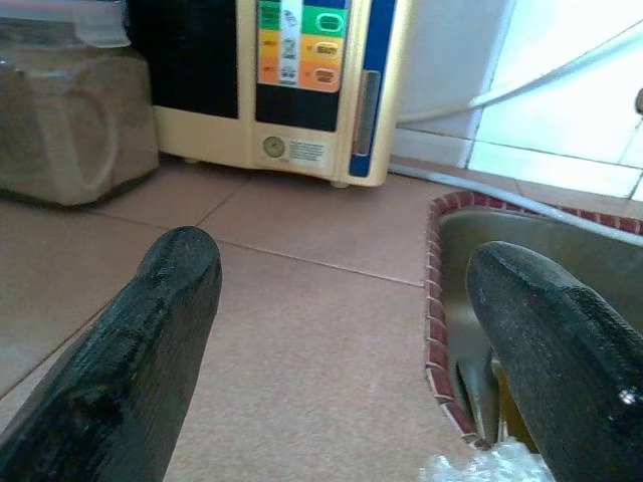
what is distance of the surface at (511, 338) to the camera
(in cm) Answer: The camera is 8.3 centimeters from the surface at (511, 338).
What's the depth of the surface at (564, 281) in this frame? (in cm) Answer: Depth: 7.7 centimeters.
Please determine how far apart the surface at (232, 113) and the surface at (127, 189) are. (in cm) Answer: Around 11.1 centimeters, point to point.
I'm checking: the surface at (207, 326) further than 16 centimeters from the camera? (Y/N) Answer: N
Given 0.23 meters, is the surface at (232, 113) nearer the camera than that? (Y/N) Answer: N
